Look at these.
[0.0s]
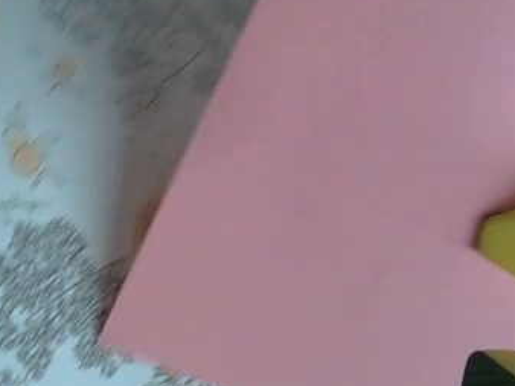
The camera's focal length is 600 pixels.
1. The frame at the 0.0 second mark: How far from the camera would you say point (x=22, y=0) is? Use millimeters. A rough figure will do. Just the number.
230
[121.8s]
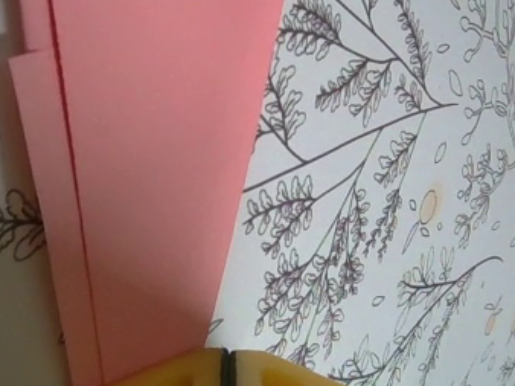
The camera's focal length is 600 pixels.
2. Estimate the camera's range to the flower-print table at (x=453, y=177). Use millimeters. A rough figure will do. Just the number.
162
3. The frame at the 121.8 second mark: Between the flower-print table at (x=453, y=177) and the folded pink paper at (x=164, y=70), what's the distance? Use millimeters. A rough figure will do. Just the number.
110
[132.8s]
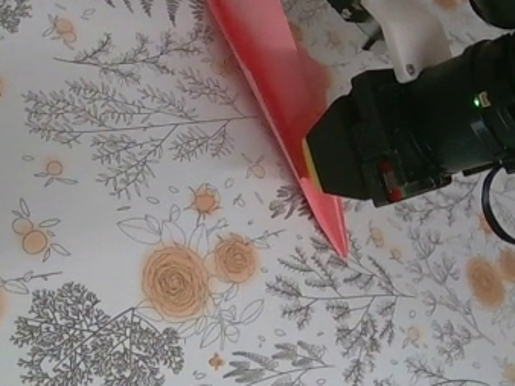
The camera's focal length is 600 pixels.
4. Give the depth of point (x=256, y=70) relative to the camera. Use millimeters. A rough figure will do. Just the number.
398
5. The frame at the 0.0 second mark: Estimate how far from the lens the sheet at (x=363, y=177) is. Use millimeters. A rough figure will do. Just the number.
213
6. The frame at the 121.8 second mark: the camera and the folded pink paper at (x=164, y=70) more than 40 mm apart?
yes
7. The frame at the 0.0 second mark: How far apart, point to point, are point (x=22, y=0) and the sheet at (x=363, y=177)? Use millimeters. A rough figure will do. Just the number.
152
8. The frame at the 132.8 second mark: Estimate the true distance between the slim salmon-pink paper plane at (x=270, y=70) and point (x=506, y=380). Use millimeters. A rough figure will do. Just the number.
274
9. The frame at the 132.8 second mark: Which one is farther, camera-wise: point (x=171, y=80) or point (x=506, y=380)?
point (x=506, y=380)
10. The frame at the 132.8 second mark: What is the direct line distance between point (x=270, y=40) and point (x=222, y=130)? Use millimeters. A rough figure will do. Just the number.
72
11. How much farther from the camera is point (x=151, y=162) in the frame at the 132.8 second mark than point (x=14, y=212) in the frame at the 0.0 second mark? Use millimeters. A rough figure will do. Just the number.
123
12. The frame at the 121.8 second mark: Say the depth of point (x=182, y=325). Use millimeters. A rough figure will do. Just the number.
86
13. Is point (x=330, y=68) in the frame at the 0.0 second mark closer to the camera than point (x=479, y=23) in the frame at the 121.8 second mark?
no
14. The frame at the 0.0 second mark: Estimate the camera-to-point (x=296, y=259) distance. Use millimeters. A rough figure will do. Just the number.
214
